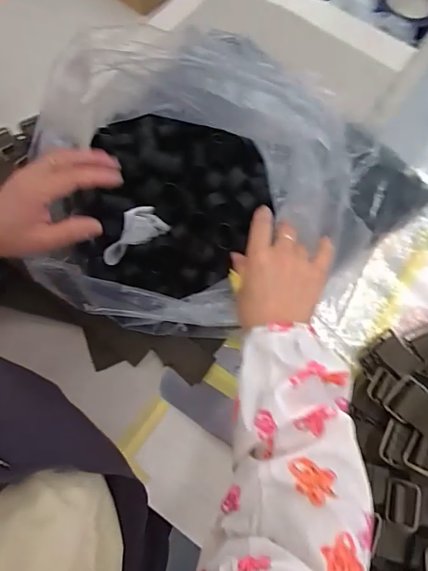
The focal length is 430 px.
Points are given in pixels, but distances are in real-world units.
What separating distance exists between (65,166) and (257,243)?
0.578ft

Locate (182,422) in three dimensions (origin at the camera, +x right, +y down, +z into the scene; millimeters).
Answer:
(-35, 154, 482)

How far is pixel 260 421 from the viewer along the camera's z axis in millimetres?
298

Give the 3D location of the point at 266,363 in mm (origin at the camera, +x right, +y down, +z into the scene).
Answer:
(39, 58, 318)

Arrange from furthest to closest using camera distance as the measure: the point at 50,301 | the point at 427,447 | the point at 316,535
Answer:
the point at 50,301 > the point at 427,447 > the point at 316,535

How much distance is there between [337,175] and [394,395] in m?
0.24

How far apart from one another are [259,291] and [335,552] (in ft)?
0.60

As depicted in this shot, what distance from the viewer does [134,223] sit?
0.46 meters

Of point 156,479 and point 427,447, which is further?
point 156,479

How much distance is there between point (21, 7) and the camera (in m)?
0.74

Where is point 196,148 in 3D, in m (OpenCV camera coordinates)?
(-0.021, -0.166, 0.518)

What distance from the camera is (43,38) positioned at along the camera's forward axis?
2.444ft

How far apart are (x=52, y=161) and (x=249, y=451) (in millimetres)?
288

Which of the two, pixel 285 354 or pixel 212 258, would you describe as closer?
pixel 285 354

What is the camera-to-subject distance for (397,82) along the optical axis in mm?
706

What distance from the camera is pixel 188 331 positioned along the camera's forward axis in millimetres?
474

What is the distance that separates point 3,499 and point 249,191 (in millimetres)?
367

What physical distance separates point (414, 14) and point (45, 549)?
1052mm

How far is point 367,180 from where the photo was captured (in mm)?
501

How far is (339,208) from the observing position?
1.255ft

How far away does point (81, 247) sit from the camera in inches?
19.77

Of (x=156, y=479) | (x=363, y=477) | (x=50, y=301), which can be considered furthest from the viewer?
(x=50, y=301)

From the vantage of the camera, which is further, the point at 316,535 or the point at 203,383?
the point at 203,383
